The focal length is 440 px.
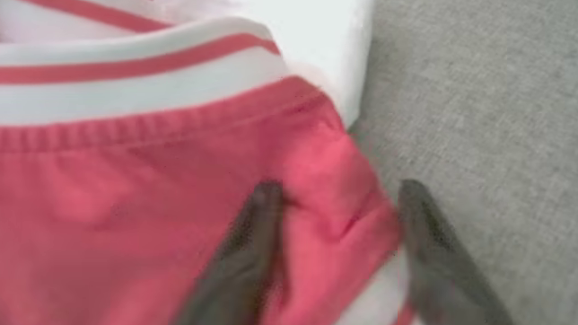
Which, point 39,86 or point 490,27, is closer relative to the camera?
point 39,86

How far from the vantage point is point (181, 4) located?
14.2 cm

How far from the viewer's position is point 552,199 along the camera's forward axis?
3.70 inches

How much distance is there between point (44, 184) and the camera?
94 millimetres

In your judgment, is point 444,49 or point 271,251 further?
point 444,49

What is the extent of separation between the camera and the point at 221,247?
0.279 ft

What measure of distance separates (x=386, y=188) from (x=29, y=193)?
0.075 metres

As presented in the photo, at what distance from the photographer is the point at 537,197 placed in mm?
95

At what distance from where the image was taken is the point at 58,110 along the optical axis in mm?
95

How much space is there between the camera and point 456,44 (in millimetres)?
128

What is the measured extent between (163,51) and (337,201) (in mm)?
50

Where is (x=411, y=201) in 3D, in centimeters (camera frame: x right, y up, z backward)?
(2.6, -0.8, -9.1)

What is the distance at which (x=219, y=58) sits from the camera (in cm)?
10.2

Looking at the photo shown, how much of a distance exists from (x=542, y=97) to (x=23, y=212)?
12.6cm

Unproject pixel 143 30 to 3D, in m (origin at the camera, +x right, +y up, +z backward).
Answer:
(-0.036, 0.033, -0.113)

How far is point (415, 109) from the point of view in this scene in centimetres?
11.5

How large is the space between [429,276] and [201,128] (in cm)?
5.7

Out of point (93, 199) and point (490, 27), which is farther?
point (490, 27)

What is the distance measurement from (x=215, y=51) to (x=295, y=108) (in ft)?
0.073

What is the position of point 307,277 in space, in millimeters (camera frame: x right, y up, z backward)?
(4, -22, -85)

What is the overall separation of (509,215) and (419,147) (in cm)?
2.7
